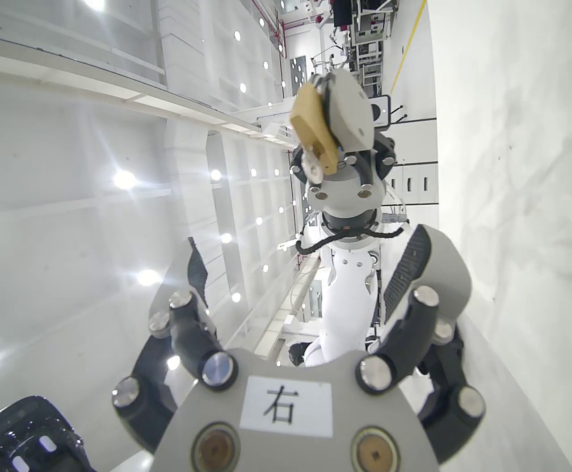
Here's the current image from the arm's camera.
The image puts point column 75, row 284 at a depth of 7.6 ft.
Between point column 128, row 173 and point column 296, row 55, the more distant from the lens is point column 296, row 55.
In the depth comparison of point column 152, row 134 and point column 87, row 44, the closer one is point column 87, row 44.
